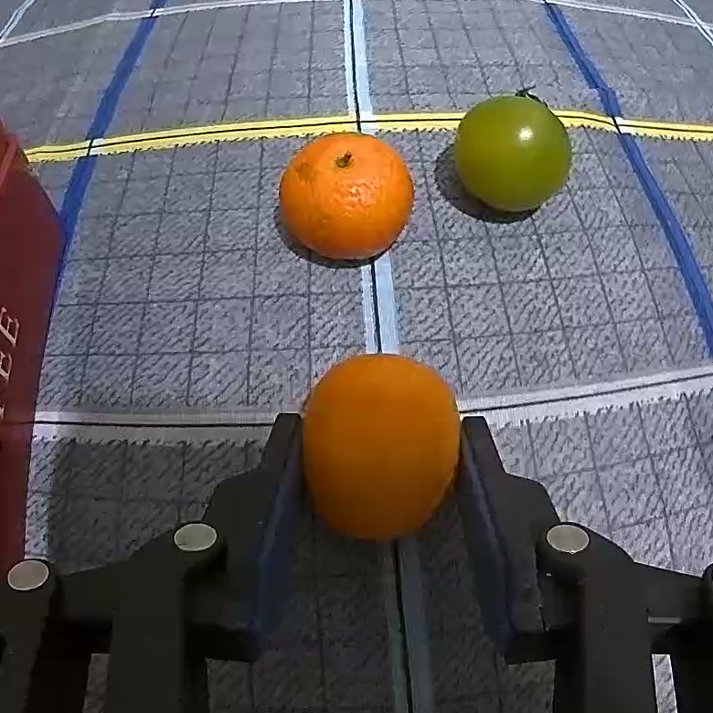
Input: Seen from the camera, does reaching the green tomato at (515,154) from its right put the hand between the round bright orange at (347,191) and the green tomato at (515,154)?
Output: no
Input: If the image were rotated 180 degrees in its own plane, which side of the green tomato at (515,154) would the round bright orange at (347,191) be on, right or left?
Output: right
